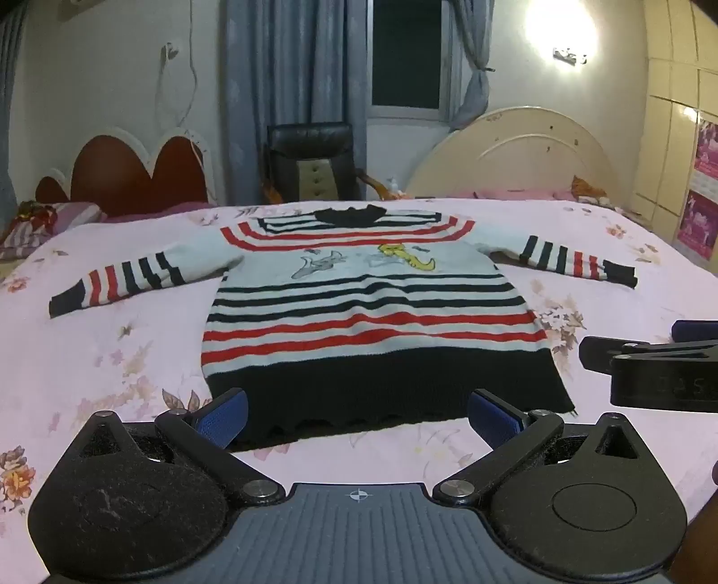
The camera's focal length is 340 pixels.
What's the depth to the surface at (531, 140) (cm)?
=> 190.2cm, roughly.
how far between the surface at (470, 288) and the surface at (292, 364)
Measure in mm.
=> Around 290mm, point to point.
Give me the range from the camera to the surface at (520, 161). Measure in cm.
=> It's 198.4cm away.
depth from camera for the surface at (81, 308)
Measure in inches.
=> The camera is 16.5in from the surface at (81, 308).
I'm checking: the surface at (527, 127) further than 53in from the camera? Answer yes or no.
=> Yes
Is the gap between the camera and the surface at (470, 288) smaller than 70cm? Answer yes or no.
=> Yes
